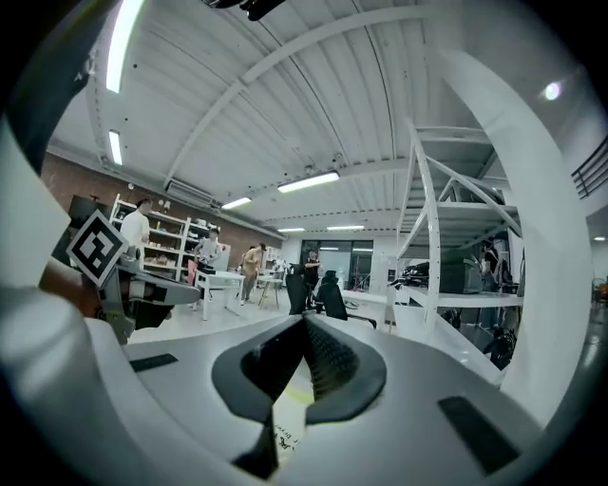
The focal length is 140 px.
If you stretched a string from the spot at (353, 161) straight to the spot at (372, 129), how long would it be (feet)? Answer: 2.2
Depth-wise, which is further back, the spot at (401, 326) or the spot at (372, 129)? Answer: spot at (372, 129)
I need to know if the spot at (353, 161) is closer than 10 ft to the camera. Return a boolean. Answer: True
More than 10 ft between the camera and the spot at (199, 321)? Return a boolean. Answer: False
